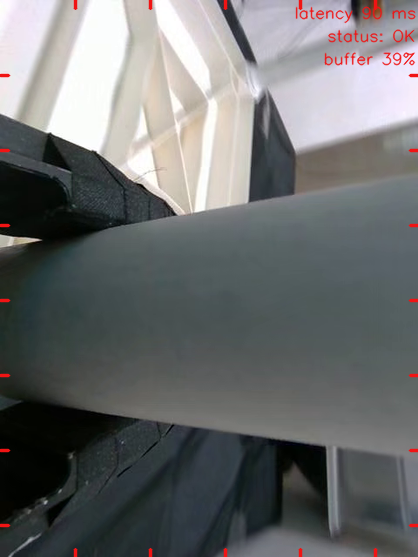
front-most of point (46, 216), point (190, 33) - point (46, 216)
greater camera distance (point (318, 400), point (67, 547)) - point (67, 547)
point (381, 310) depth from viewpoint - 4.4 cm
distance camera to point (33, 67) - 21.7 cm
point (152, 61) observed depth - 29.8 cm
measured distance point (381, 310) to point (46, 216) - 5.5 cm
